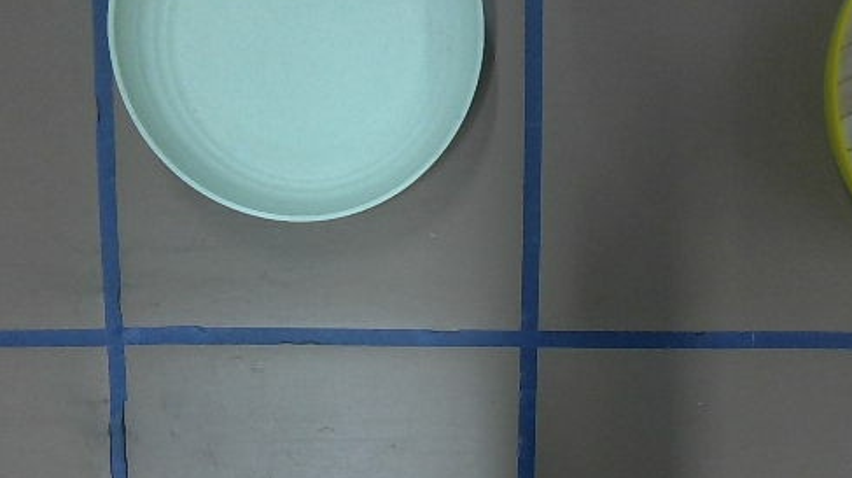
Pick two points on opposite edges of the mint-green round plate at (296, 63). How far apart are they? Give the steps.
True size ≈ 19.4 cm
Edges: (116, 72), (478, 72)
Size in pixels = 478 - 116 = 362 px
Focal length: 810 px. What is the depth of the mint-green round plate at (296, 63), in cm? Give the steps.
Distance = focal length × true size / size in pixels = 810 × 19.4 / 362 = 43.4 cm
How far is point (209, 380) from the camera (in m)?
0.474
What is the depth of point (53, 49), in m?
0.454
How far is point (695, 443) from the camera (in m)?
0.477
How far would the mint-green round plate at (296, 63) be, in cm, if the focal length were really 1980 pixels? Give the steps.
Distance = focal length × true size / size in pixels = 1980 × 19.4 / 362 = 106.1 cm
